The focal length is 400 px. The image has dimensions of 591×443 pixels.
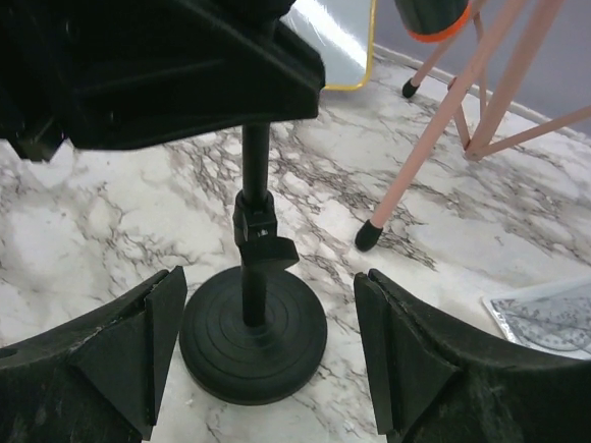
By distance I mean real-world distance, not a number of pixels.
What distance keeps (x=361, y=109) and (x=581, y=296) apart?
0.331 m

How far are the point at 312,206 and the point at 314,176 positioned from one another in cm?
4.6

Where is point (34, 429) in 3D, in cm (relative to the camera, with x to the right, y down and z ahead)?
(-4.0, 3.2, 6.0)

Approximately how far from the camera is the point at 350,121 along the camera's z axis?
1.703ft

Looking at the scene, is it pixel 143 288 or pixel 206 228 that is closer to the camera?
pixel 143 288

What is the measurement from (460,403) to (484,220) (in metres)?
0.387

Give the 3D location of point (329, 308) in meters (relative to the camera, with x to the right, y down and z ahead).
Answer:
(0.028, 0.071, 0.328)

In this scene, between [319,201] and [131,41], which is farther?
[319,201]

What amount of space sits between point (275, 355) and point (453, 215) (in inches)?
9.62

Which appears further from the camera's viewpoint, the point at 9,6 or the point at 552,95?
the point at 552,95

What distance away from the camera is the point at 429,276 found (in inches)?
14.09

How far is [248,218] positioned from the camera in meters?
0.190

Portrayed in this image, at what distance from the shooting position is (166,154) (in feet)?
1.475

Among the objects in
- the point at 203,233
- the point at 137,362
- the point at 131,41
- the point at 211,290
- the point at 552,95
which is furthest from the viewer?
the point at 552,95

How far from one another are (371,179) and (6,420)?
41.5 cm

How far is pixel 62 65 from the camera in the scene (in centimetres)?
11.7

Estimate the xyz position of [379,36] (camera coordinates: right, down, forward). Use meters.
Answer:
(0.145, -0.320, 0.693)

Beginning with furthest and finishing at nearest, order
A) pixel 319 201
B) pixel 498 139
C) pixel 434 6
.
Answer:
1. pixel 498 139
2. pixel 319 201
3. pixel 434 6

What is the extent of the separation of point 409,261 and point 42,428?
1.114ft

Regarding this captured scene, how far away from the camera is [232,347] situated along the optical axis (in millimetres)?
279

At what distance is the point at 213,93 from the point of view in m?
0.136

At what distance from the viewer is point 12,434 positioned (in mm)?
56

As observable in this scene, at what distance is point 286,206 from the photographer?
0.406 m
